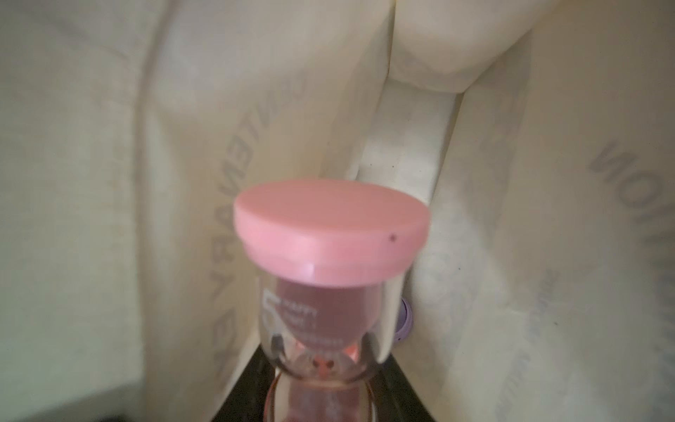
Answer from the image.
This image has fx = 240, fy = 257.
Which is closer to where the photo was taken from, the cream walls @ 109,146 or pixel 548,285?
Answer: The cream walls @ 109,146
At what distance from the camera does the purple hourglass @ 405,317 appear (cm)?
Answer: 20.0 cm
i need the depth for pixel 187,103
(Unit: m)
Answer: 0.054 m
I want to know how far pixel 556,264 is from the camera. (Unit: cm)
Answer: 11.1 cm
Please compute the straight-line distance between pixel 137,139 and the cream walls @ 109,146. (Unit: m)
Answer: 0.005 m
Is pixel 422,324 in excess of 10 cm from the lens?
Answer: Yes
